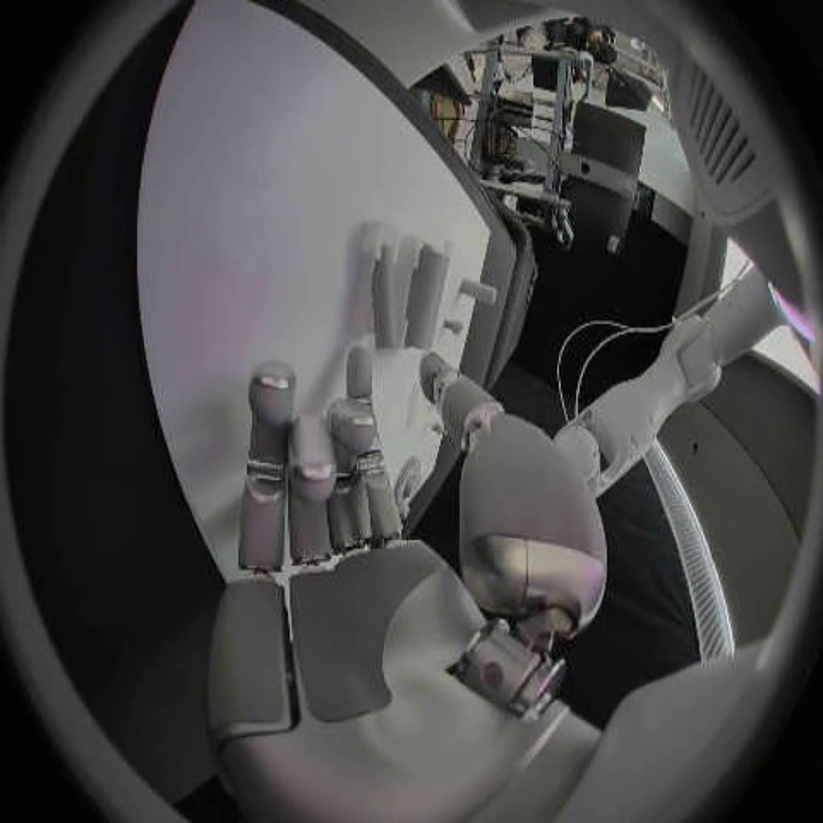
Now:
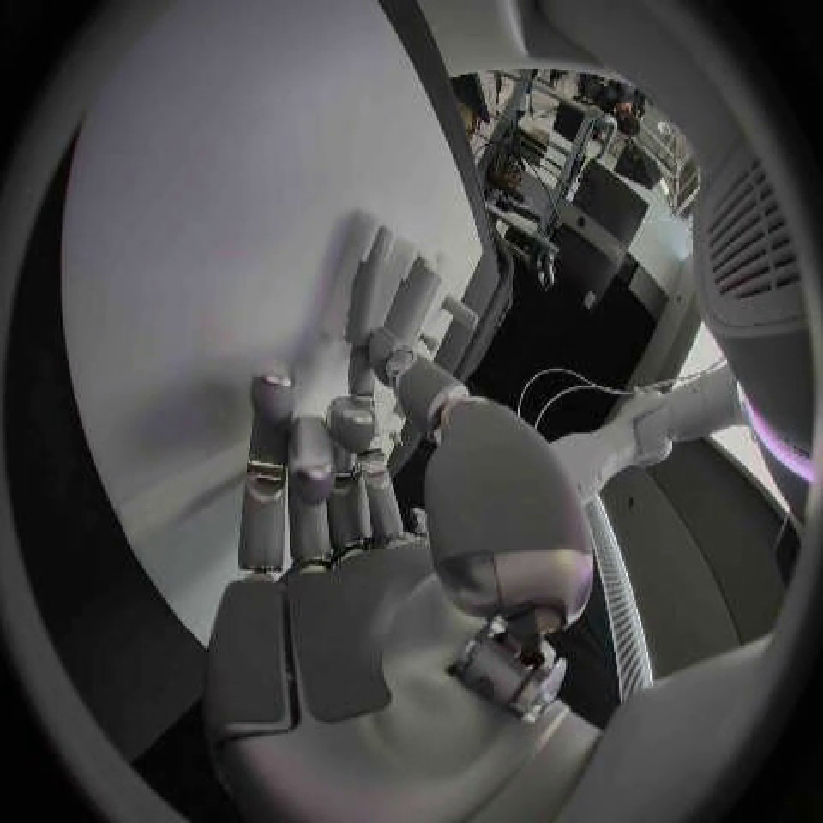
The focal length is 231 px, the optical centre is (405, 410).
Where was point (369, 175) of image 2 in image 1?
[366, 192]
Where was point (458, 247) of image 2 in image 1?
[464, 232]
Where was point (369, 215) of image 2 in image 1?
[374, 223]
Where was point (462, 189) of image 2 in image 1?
[453, 176]
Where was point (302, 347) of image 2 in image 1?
[340, 350]
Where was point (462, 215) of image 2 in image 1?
[459, 199]
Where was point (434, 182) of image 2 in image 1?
[425, 179]
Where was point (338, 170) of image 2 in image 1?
[340, 197]
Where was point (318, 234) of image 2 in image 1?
[335, 252]
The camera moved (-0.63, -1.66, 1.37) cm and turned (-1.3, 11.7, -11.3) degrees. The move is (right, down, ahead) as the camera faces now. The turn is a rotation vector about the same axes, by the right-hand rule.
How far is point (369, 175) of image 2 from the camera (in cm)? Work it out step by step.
In image 1: (366, 192)
Lens distortion: too large to triangulate
Depth by eye ≈ 8.9 cm
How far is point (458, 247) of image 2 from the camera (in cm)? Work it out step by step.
In image 1: (464, 232)
Lens distortion: too large to triangulate
Depth by eye ≈ 22.5 cm
